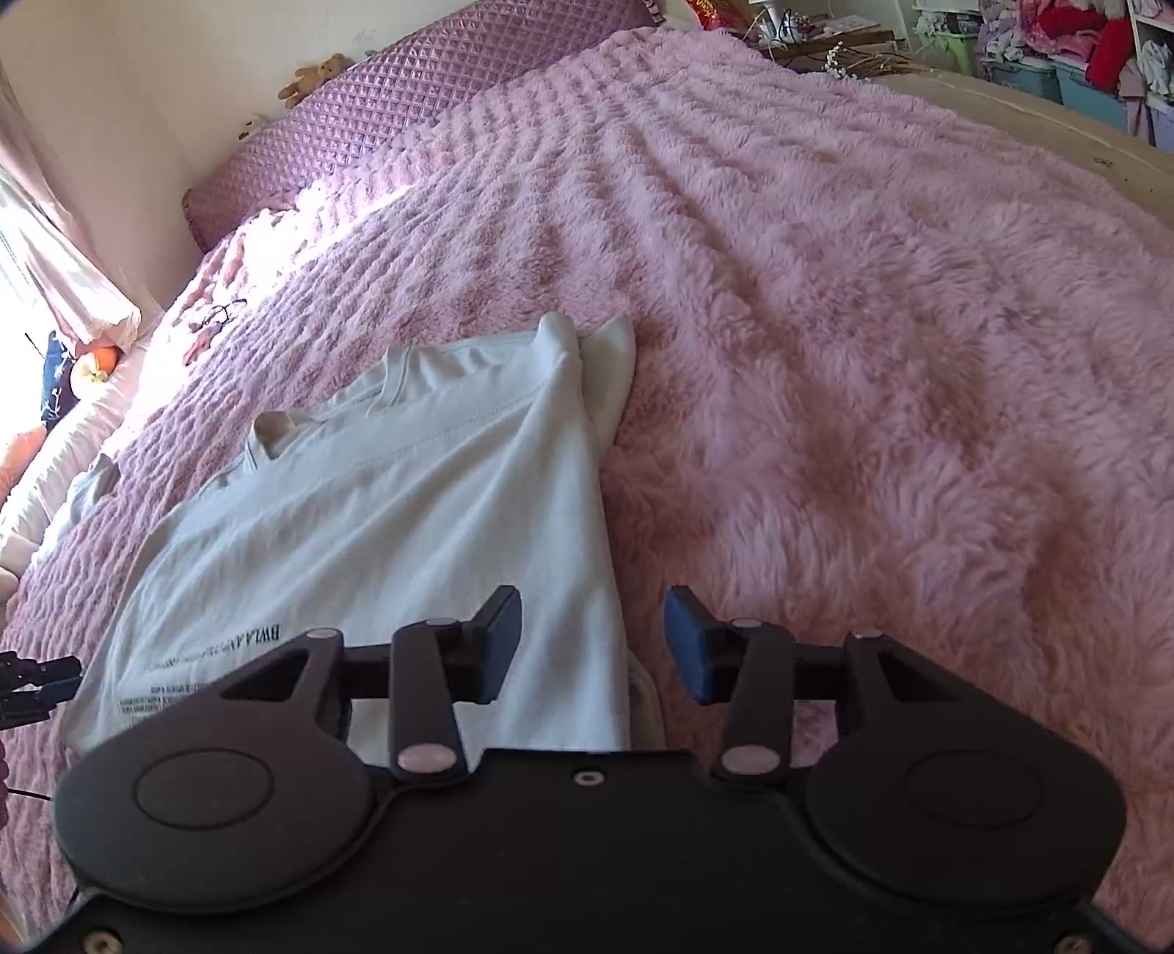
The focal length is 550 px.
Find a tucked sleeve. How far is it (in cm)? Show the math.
Location: (613, 366)
Endpoints: (582, 391), (630, 386)
Span in the image = sqrt((630 - 582)**2 + (391 - 386)**2) = 48 px
Physical span ~ 2.5 cm
Distance from the camera = focal length * physical span / span in the image = 550 * 2.5 / 48 = 28.6 cm
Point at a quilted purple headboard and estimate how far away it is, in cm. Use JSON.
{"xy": [412, 96], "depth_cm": 148.6}
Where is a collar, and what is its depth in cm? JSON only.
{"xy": [322, 422], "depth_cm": 40.9}
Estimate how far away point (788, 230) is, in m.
0.30
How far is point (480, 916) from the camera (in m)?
0.04
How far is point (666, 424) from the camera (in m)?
0.24
